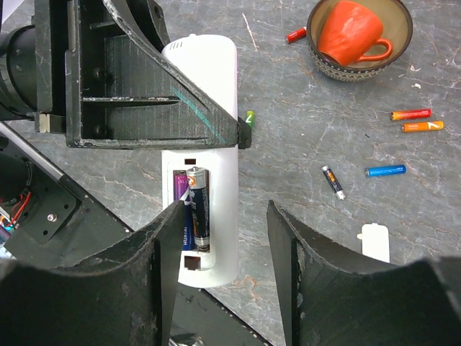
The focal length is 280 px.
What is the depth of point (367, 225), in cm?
31.2
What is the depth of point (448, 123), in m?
0.331
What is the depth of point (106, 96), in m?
0.153
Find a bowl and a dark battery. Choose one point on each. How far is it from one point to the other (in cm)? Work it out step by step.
Bowl: at (394, 16), depth ≈ 31.9 cm
Dark battery: at (196, 174), depth ≈ 14.9 cm
Difference in the image plane ≈ 27.5 cm
Depth difference = 31.9 - 14.9 = 17.0 cm
Total distance = √(difference in the image plane² + depth difference²) = √(27.5² + 17.0²) = 32.3 cm
